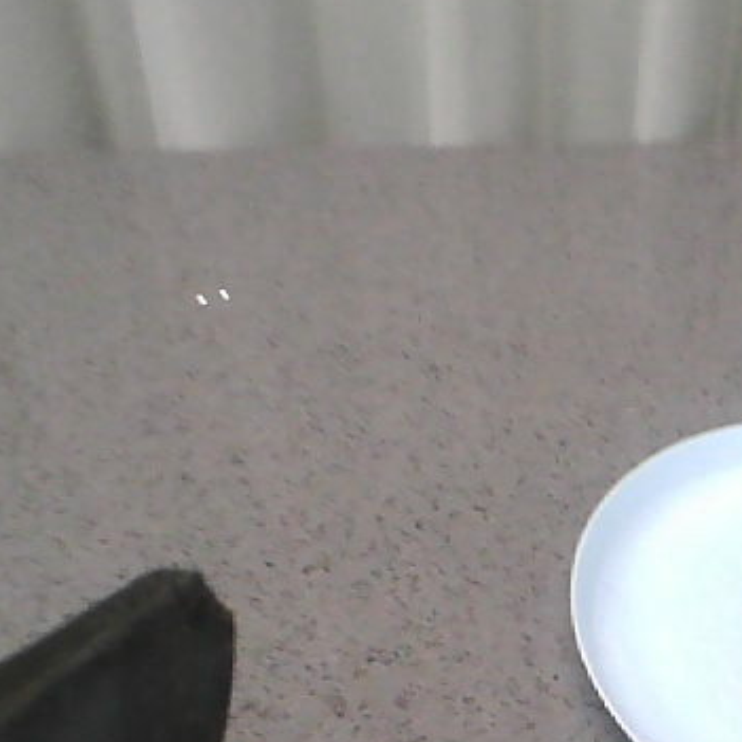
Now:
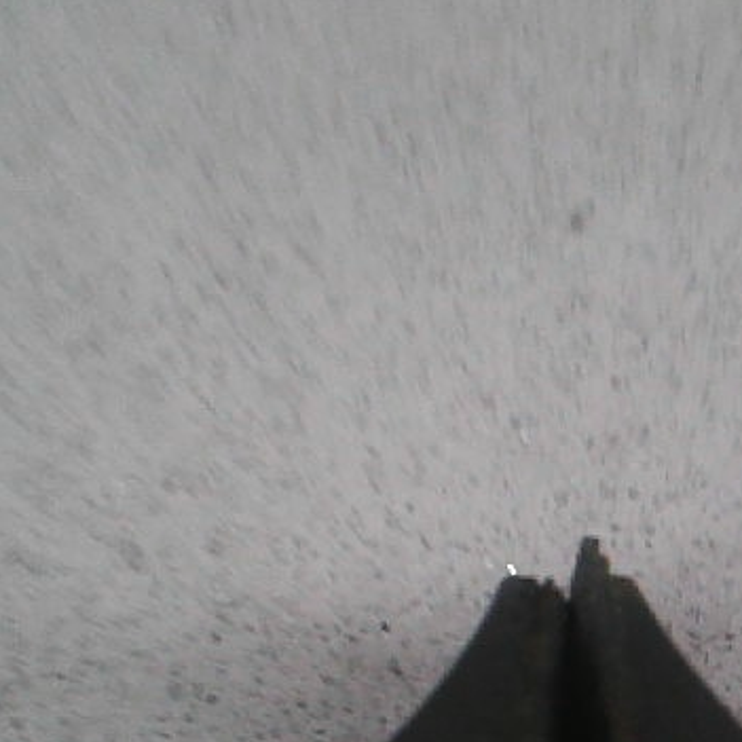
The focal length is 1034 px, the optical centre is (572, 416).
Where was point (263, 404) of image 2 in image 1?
[447, 605]
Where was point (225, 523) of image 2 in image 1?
[415, 686]
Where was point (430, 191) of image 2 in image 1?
[576, 465]
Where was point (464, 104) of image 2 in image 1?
[601, 411]
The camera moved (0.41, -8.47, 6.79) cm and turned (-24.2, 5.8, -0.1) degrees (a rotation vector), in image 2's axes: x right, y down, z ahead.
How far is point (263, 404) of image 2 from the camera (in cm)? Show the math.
Same point in image 1: (447, 605)
Lens distortion: small
Without the rotation = (447, 605) rotated by (24.2, -5.8, 0.1) degrees = (335, 160)
Parallax in y = 160 − 404 = -244 px
Pixels from centre = 160 − 416 = -256 px
Depth = (focal length × move down − pixels from centre × move ahead) / parallax = (1034 × (-8.47) − (-256) × 6.79) / (-244) = (-8757.98 − (-1738.24)) / (-244) = -7019.74 / (-244) = 28.8 cm
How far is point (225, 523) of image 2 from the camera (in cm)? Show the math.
Same point in image 1: (415, 686)
Lens distortion: small
Without the rotation = (415, 686) rotated by (24.2, -5.8, 0.1) degrees = (308, 242)
Parallax in y = 242 − 523 = -281 px
Pixels from centre = 242 − 416 = -174 px
Depth = (focal length × move down − pixels from centre × move ahead) / parallax = (1034 × (-8.47) − (-174) × 6.79) / (-281) = (-8757.98 − (-1181.46)) / (-281) = -7576.52 / (-281) = 27.0 cm
